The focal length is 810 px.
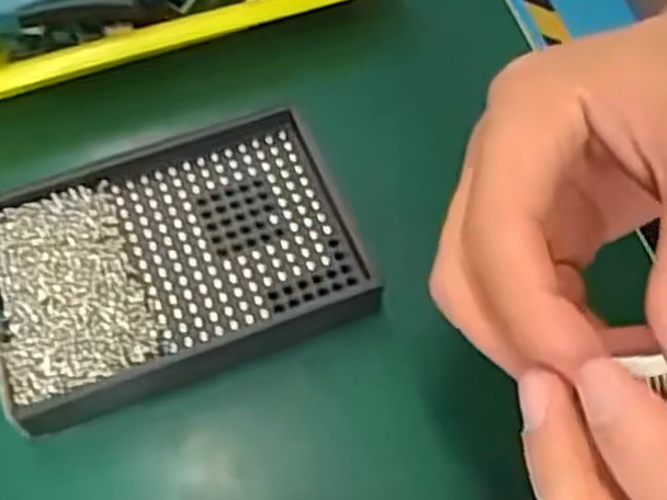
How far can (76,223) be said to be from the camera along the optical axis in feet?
1.006

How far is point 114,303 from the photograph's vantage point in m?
0.293

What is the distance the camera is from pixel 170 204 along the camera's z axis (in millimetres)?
316

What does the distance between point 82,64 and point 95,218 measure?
0.067 m

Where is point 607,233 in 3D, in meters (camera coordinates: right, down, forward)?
(0.088, -0.005, 0.263)

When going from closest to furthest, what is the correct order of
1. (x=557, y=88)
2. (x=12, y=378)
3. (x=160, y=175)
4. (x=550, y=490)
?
(x=550, y=490) → (x=557, y=88) → (x=12, y=378) → (x=160, y=175)

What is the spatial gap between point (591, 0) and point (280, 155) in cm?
123.2

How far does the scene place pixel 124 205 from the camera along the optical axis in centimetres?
31.4

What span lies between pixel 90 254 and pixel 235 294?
5.6 cm

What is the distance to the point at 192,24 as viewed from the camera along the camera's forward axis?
0.340m

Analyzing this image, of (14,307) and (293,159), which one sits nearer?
(14,307)

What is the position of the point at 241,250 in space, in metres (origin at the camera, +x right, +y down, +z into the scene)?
(-0.035, 0.000, 0.310)

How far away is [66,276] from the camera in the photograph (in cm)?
29.6

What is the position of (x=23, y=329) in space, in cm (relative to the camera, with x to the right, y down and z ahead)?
(-11.1, 2.8, 28.6)

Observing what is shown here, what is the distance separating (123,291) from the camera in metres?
0.296

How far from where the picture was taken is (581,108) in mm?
202

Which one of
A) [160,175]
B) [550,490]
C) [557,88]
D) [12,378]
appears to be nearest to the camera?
[550,490]

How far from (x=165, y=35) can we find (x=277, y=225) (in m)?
0.096

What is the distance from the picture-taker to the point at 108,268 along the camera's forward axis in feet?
0.983

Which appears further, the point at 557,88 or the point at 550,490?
the point at 557,88

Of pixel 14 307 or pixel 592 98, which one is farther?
pixel 14 307

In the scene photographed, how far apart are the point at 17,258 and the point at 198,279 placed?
6.7 centimetres

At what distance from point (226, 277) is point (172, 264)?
0.069ft
